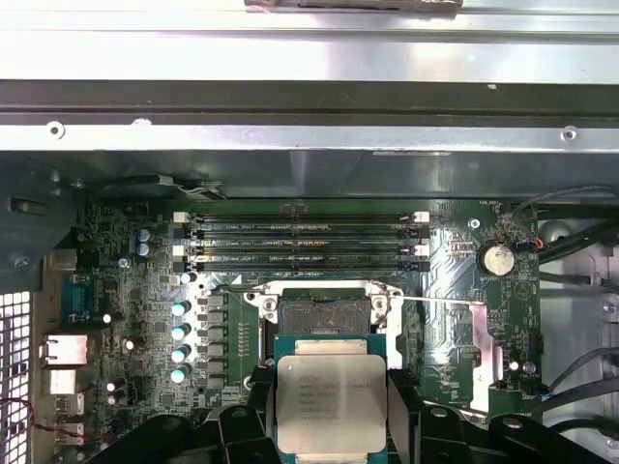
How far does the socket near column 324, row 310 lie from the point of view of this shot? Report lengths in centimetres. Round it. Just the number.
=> 25
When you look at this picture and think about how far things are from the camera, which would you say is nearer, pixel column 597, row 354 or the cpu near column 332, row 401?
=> cpu near column 332, row 401
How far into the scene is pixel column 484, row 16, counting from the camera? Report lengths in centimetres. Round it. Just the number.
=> 28
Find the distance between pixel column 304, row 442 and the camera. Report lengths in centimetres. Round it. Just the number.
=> 14
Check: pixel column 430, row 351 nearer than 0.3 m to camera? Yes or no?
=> yes
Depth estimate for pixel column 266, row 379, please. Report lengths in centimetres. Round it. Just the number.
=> 14
